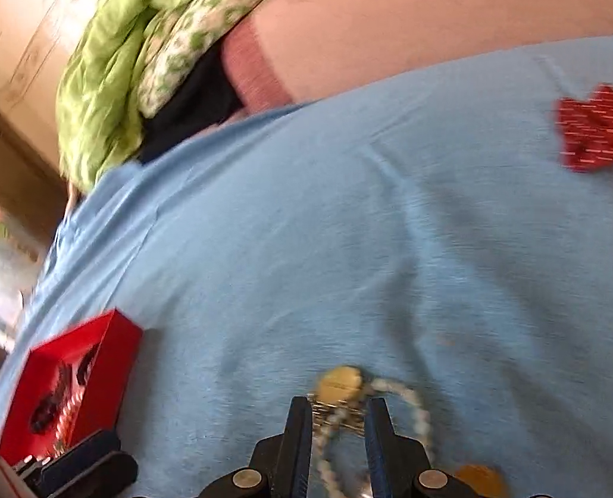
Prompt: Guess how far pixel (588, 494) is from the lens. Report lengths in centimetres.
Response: 7.7 centimetres

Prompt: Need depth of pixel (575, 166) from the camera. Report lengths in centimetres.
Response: 16.8 centimetres

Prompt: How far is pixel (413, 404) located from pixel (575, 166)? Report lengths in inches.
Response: 6.5 inches

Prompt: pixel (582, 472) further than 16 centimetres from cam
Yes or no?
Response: no

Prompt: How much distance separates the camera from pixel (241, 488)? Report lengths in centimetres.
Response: 6.8 centimetres

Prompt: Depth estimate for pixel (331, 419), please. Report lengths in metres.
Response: 0.156 metres

